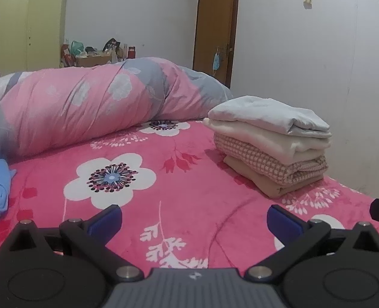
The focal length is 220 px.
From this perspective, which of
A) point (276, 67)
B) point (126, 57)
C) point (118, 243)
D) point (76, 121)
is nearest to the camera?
point (118, 243)

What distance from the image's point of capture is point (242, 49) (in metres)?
1.837

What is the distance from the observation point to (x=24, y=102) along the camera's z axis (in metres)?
0.552

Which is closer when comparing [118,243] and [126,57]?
[118,243]

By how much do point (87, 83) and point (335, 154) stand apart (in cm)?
137.8

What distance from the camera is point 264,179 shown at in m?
0.528

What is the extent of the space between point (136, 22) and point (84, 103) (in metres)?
2.041

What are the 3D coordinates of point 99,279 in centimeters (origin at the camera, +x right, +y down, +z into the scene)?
(-2.7, 3.7, 5.5)

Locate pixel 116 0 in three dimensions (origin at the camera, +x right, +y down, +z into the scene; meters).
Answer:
(-0.833, -1.716, 1.997)

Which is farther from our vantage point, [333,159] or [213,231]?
[333,159]

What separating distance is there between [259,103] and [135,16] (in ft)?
7.404

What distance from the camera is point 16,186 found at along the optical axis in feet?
1.526

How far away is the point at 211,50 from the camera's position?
224.0 cm

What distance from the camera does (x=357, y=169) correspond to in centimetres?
105.1

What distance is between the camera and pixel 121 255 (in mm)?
338

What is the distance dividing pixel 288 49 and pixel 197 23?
1.475 m

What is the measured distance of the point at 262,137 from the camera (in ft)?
1.568
